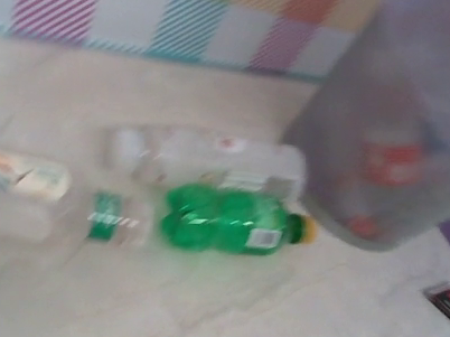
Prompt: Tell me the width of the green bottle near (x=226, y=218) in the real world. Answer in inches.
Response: 2.2 in

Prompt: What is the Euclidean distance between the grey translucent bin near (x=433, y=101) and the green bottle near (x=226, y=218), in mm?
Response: 196 mm

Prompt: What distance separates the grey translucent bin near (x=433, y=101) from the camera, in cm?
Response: 35.7 cm

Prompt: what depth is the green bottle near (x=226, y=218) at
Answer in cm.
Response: 38.3 cm

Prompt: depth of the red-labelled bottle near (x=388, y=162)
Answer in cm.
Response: 42.8 cm

